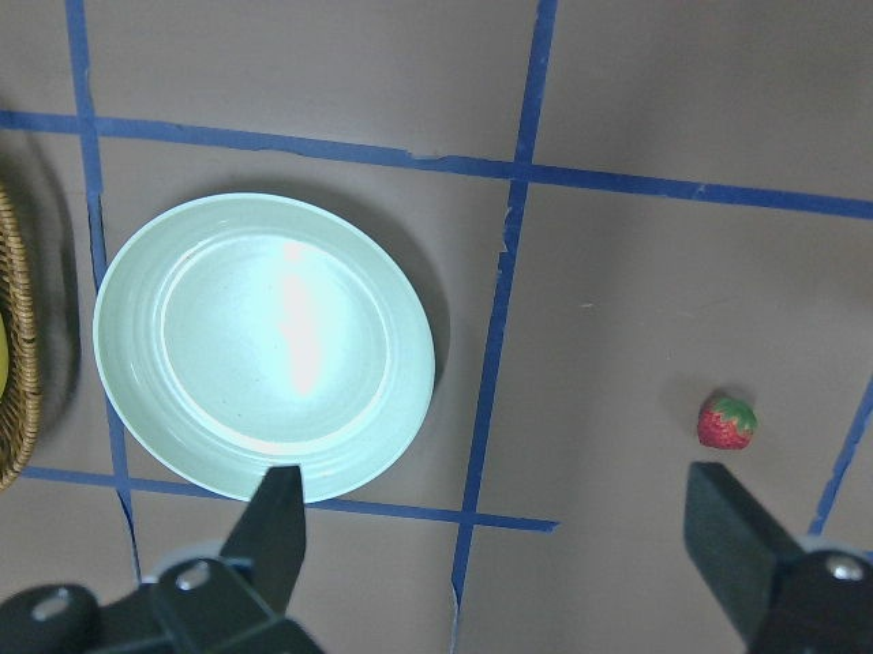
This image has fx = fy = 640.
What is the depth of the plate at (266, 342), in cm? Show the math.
True size ≈ 19.4 cm
Edge pixels: (94, 348), (433, 348)
Apparent size = 433 − 94 = 339 px
Distance = focal length × true size ÷ apparent size = 640 × 19.4 ÷ 339 = 36.6 cm
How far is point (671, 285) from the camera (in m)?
0.37
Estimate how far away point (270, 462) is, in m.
0.41
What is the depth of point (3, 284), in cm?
35.9
